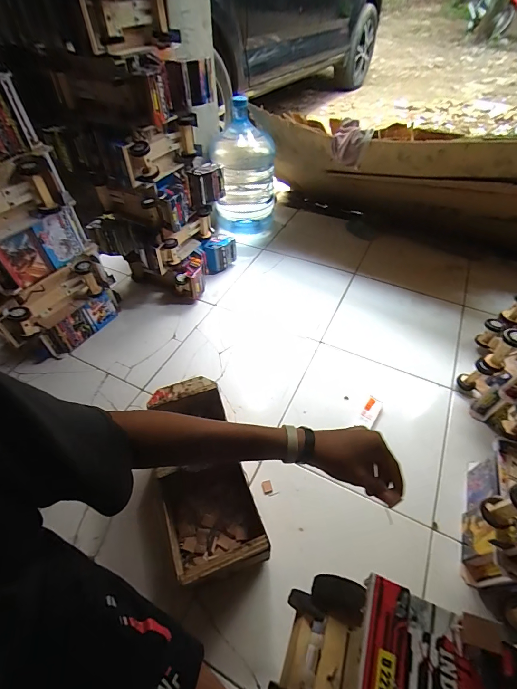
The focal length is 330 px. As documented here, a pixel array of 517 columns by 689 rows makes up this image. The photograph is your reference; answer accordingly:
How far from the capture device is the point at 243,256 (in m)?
1.411

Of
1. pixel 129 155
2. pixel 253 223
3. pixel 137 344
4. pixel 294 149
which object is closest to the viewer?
pixel 129 155

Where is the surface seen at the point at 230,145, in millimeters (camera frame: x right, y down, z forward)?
(-102, -735, 1204)

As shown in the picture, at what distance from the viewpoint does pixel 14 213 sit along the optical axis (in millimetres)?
754

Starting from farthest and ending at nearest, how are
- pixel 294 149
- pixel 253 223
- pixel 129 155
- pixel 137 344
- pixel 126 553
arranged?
pixel 253 223, pixel 294 149, pixel 137 344, pixel 129 155, pixel 126 553

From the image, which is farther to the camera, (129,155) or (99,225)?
(99,225)

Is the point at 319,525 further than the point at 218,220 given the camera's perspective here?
No

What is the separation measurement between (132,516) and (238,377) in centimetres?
43.5

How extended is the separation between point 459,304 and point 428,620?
3.707 ft

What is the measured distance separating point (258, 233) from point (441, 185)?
0.703m

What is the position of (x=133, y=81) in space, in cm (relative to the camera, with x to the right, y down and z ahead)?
(-29.4, -61.9, 77.0)

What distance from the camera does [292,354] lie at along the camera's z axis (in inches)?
39.70

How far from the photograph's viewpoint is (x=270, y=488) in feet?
2.495

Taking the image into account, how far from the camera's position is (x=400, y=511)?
73.0cm

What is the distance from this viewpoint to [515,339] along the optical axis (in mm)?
734

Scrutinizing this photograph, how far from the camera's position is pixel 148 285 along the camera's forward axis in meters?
1.213

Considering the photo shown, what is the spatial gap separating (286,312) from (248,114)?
2.551ft

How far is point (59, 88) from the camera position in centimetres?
86.2

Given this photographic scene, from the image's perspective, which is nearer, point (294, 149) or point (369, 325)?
point (369, 325)

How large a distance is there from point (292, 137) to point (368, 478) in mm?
1178

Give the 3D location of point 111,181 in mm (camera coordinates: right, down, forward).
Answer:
(-439, -487, 976)

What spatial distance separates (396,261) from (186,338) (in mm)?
884

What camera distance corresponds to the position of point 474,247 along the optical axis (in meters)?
1.375
